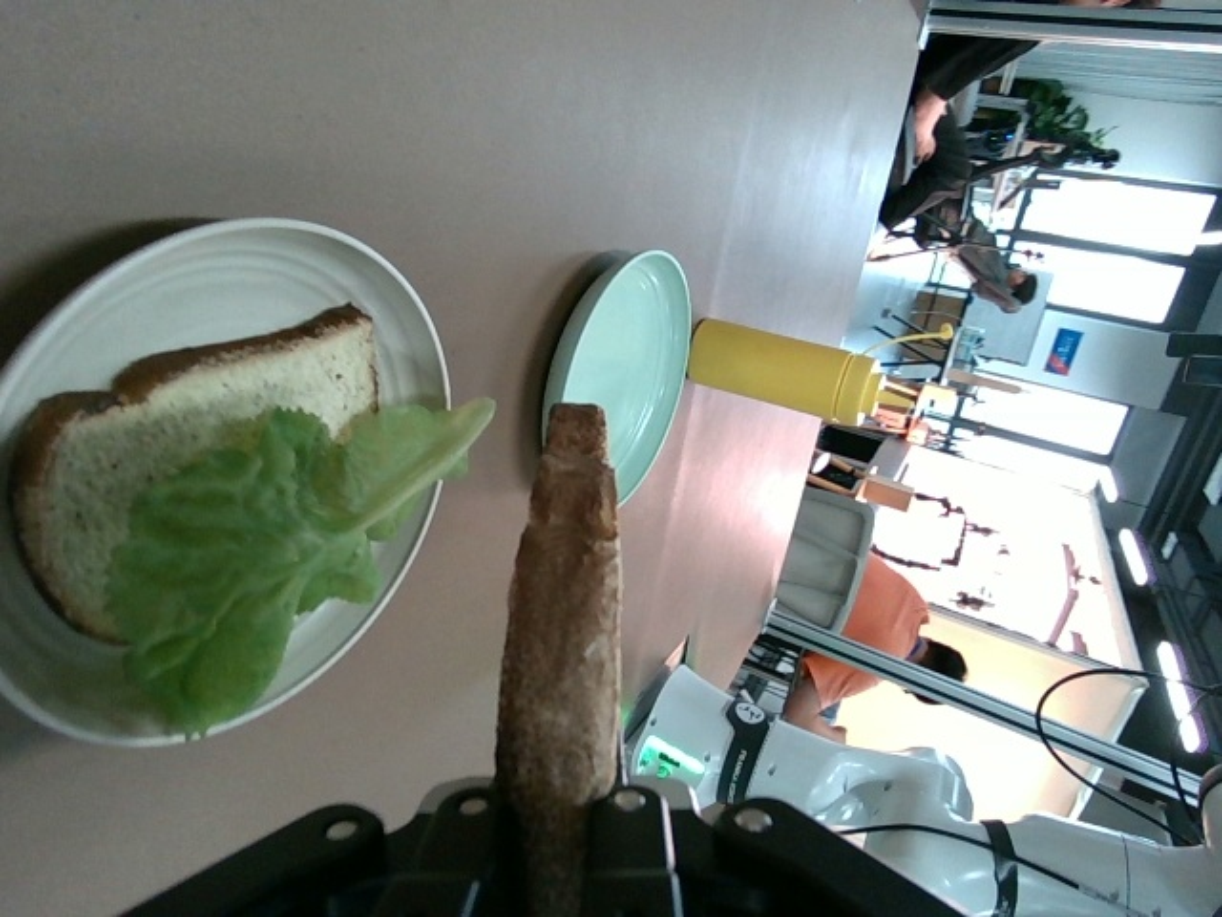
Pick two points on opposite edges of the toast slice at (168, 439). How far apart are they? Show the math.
Actual size: about 11.9 cm
Edge pixels: (29, 567), (290, 328)
Size in pixels = sqrt((290 - 29)^2 + (567 - 328)^2) = 354 px
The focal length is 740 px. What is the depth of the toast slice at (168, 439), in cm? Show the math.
Depth = focal length * actual size / size in pixels = 740 * 11.9 / 354 = 24.9 cm
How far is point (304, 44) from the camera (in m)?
0.27
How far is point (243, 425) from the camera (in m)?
0.28
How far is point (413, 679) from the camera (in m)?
0.45
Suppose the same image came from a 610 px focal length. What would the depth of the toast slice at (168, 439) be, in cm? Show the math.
Depth = focal length * actual size / size in pixels = 610 * 11.9 / 354 = 20.5 cm
